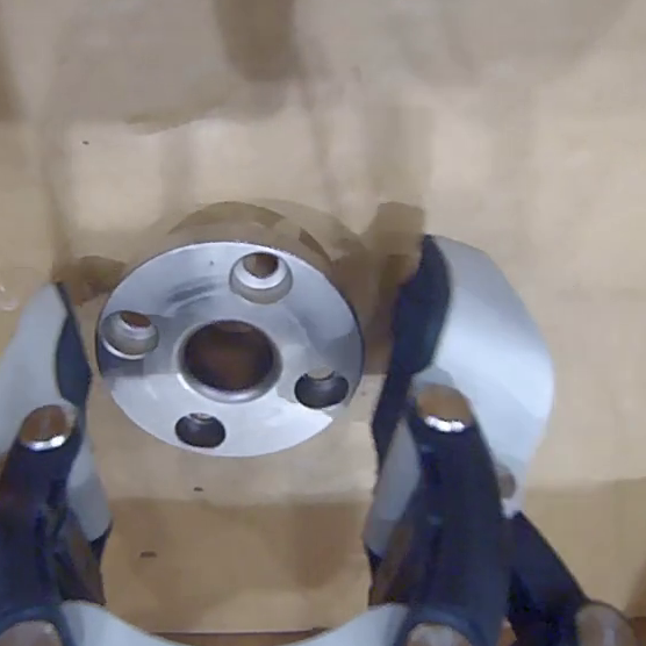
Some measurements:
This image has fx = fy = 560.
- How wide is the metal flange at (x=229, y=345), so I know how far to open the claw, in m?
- 0.052 m
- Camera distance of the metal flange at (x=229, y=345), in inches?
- That's 4.7 in.
